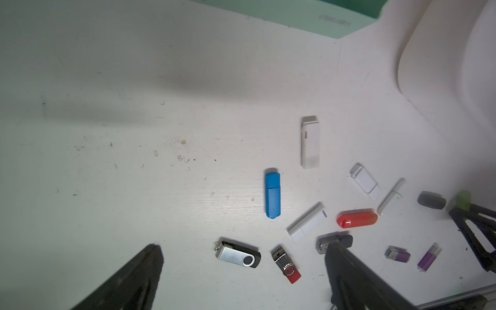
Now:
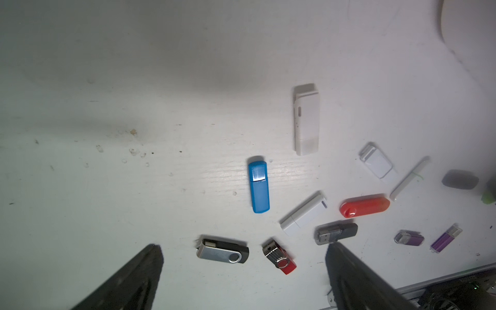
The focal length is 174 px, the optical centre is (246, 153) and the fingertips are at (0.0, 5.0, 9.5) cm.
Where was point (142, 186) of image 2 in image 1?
[181, 187]
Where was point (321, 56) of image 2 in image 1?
[320, 97]
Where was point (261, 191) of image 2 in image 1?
[274, 198]
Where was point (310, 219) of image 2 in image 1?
[314, 227]
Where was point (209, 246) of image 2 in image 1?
[228, 247]
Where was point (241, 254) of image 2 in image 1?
[254, 257]
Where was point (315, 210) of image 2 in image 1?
[317, 219]
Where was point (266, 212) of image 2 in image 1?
[276, 218]
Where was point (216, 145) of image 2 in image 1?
[242, 157]
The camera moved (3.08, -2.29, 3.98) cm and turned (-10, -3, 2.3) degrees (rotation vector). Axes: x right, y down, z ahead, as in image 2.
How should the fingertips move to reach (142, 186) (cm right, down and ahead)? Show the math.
Match in image 1: (181, 187)
Lens distortion: small
With the camera's turn undone = (181, 187) rotated by (10, 3, -2.3) degrees = (193, 158)
Parallax in x = 193 - 142 = 51 px
Pixels from centre = 193 - 246 = -53 px
Depth = (focal length * move right - pixels from centre * move ahead) / parallax = (174 * 3.08 - (-53) * 3.98) / 51 = (535.92 - (-210.94)) / 51 = 746.86 / 51 = 14.6 cm
Right of the camera ~ -8.7 cm
Down from the camera ~ 2.6 cm
Offset = (right, down, depth) - fingertips = (-8.7, 2.6, 14.6) - (0.0, 5.0, 9.5) = (-8.7, -2.4, 5.1) cm
Between the fingers? no
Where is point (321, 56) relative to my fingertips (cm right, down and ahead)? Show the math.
Match in image 1: (320, 97)
Lens distortion: small
With the camera's turn undone = (320, 97) rotated by (10, 3, -2.3) degrees = (334, 56)
Parallax in x = 334 - 321 = 13 px
Pixels from centre = 334 - 246 = 88 px
Depth = (focal length * move right - pixels from centre * move ahead) / parallax = (174 * 3.08 - 88 * 3.98) / 13 = (535.92 - 350.24) / 13 = 185.68 / 13 = 14.3 cm
Right of the camera ~ 6.2 cm
Down from the camera ~ -7.4 cm
Offset = (right, down, depth) - fingertips = (6.2, -7.4, 14.3) - (0.0, 5.0, 9.5) = (6.2, -12.4, 4.8) cm
Between the fingers? no
